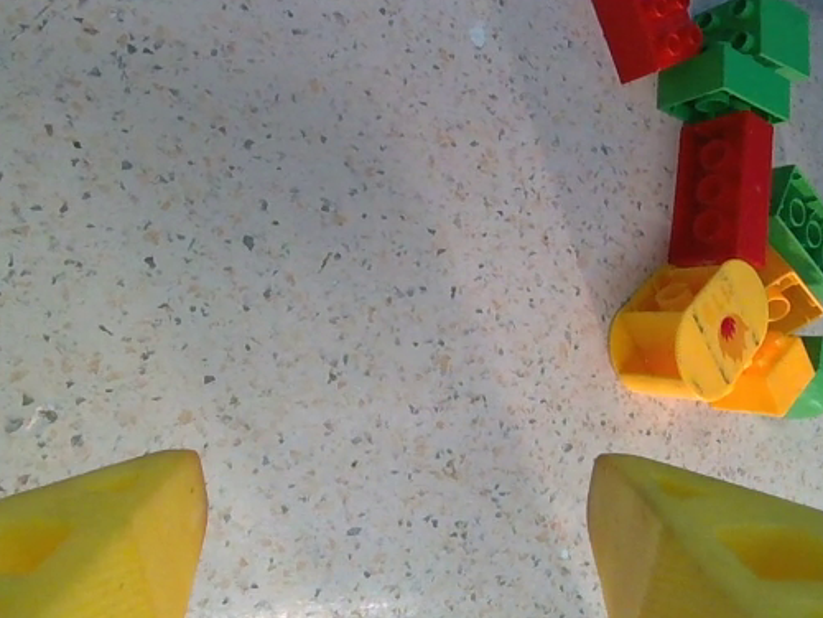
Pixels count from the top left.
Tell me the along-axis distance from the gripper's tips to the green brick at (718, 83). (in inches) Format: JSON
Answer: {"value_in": 7.7}
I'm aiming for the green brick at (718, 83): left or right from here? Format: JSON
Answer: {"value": "right"}
